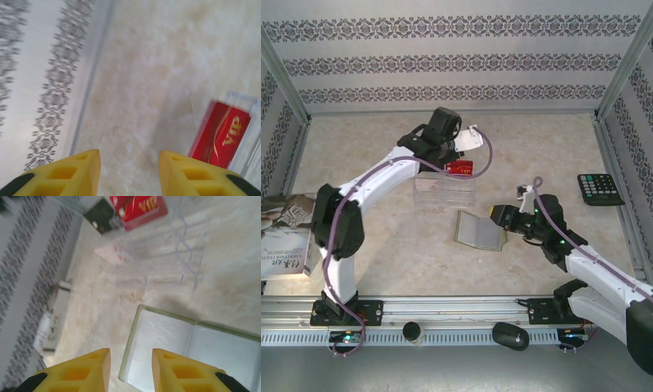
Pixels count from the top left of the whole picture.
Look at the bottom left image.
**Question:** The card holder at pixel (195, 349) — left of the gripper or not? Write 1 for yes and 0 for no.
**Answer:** 0

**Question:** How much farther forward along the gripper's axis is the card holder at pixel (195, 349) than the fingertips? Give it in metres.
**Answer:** 0.068

